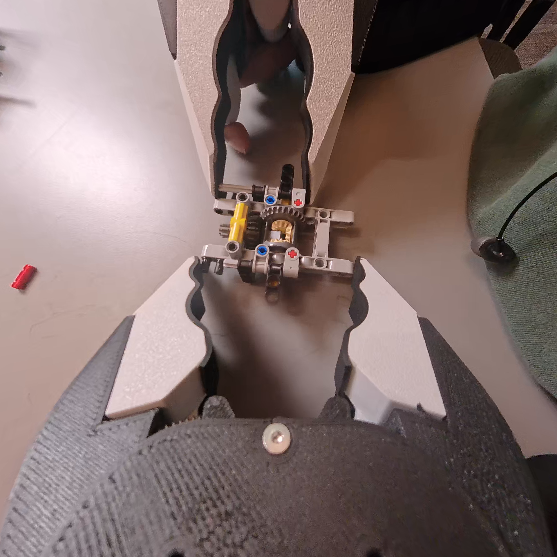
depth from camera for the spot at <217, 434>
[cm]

5.1 cm

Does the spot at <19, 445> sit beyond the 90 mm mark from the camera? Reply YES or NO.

YES

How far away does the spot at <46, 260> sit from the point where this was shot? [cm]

15.0 cm

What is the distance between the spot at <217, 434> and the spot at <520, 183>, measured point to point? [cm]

19.5 cm

